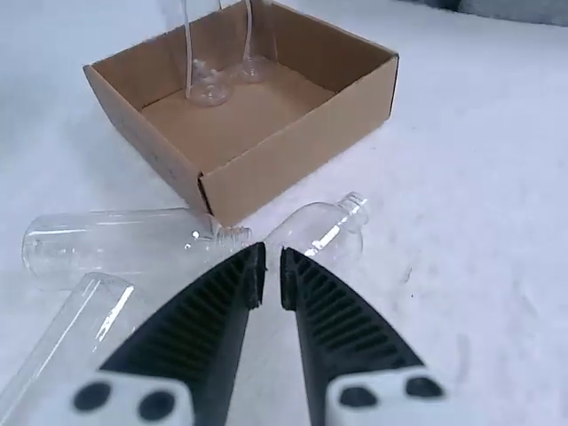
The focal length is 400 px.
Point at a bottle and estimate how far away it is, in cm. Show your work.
Pixel: (125, 244)
Opposite edges: (22, 252), (244, 244)
Apparent size = √((244 − 22)² + (252 − 244)²) = 222 px
Real size ≈ 13.1 cm
Distance = focal length × real size / apparent size = 400 × 13.1 / 222 = 23.6 cm
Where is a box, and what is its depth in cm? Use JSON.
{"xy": [328, 74], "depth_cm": 31.3}
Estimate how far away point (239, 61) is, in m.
0.343
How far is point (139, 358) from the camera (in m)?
0.086
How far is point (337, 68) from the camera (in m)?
0.301
